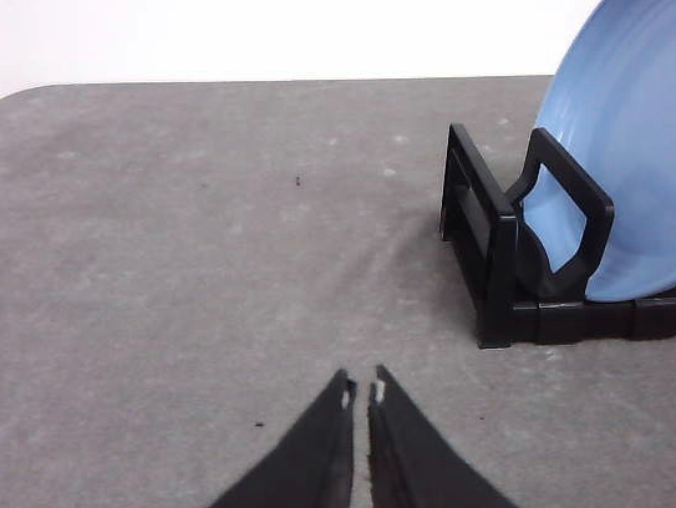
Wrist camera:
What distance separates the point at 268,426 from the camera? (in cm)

The camera is 28.2 centimeters from the point at 268,426.

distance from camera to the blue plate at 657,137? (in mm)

Maybe 325 millimeters.

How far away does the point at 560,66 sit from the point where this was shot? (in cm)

39.7 centimeters from the camera.

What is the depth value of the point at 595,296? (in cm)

Close to 30.2 centimeters.

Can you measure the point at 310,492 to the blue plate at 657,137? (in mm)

The distance is about 329 millimeters.

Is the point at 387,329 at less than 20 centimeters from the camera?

No.

